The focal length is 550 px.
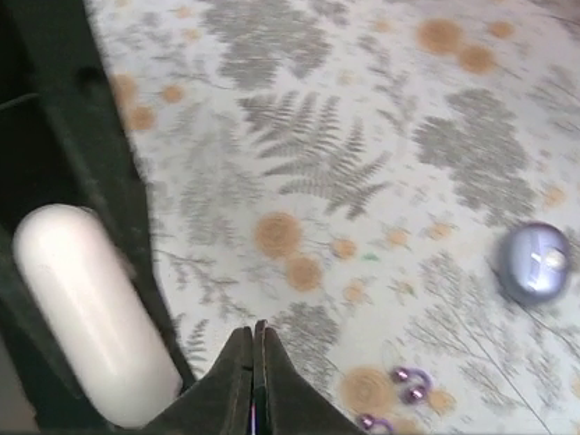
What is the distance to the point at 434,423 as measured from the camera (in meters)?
0.40

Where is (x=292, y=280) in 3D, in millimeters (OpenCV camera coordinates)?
(1, 52, 445)

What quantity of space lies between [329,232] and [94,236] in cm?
32.0

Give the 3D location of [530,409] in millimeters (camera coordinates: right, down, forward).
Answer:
(175, 140, 395)

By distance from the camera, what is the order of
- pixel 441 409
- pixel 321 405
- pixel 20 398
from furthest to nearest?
pixel 20 398
pixel 441 409
pixel 321 405

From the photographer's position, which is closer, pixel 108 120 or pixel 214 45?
pixel 108 120

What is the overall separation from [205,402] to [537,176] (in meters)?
0.44

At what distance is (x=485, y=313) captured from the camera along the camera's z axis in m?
0.42

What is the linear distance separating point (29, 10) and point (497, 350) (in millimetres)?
382

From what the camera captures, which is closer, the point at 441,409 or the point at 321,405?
the point at 321,405

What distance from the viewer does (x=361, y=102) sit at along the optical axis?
502 mm

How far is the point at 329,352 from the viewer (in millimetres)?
421

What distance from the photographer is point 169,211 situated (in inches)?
18.78

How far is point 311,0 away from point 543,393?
0.40m

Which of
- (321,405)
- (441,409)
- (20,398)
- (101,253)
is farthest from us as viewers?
(20,398)

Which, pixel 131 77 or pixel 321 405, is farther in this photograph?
pixel 131 77

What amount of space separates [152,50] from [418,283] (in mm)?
336

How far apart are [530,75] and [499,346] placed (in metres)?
0.24

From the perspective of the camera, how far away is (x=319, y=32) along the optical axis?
0.53 m

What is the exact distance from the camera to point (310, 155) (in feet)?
1.59

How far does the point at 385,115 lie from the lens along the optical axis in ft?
1.62

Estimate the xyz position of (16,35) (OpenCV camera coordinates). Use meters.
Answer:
(-0.075, -0.050, 0.150)

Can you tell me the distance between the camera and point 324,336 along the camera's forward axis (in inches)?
16.78
